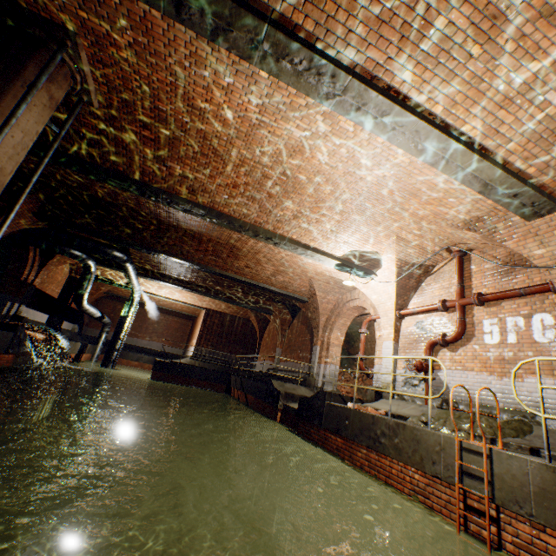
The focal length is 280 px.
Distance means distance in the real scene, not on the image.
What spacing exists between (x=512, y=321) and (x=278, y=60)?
7184 millimetres

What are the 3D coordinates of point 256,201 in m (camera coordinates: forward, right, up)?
(7.54, -0.58, 2.08)

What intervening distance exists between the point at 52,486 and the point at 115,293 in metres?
16.0

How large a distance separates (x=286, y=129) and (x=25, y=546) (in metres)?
12.7

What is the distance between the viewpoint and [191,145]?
6250mm

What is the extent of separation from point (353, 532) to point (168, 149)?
9.39 metres

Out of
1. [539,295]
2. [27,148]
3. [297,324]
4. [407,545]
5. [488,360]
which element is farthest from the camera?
[297,324]

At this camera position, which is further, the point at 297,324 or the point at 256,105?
the point at 297,324

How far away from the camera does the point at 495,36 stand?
3391 mm

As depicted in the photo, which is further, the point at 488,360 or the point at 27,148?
the point at 488,360

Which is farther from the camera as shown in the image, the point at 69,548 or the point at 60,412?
the point at 60,412

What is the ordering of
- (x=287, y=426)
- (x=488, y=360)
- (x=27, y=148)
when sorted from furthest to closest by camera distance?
(x=287, y=426), (x=488, y=360), (x=27, y=148)

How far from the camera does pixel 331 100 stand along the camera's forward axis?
4.15m

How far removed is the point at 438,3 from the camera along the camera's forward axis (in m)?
3.21

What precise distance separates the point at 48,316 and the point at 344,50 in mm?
21417

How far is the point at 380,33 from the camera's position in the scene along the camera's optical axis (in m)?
3.49

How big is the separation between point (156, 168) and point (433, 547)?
930 cm

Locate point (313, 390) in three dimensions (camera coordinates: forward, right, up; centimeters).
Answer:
(1272, 161, -515)

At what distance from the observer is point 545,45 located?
340 cm

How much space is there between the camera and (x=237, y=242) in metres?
10.5

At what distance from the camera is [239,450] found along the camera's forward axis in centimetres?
1348

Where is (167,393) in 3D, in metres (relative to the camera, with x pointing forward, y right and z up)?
(17.45, -6.95, -7.23)

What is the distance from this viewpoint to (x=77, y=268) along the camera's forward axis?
18.4 metres
